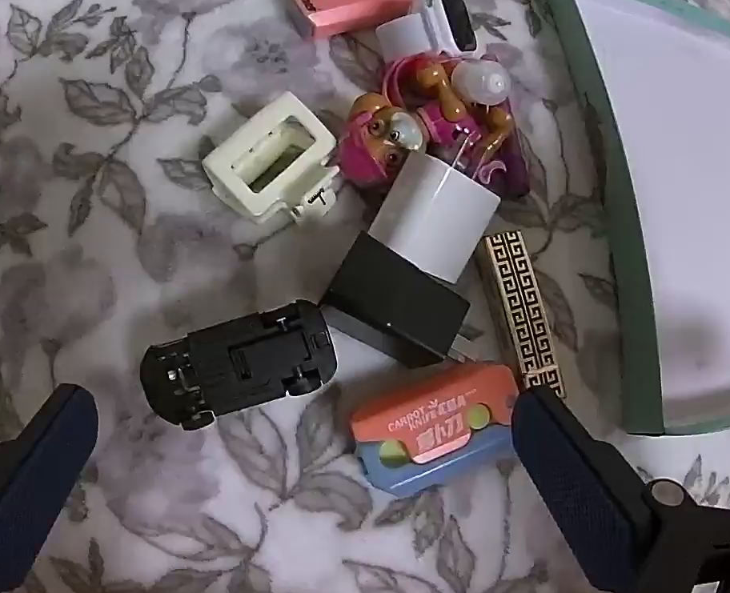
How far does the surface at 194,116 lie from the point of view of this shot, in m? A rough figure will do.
0.22 m.
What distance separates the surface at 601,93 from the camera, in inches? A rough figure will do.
9 in.
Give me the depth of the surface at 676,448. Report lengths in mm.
222 mm.
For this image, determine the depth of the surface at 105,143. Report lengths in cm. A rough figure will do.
21 cm.
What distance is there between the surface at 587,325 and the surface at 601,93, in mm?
125 mm.
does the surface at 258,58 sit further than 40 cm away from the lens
No.
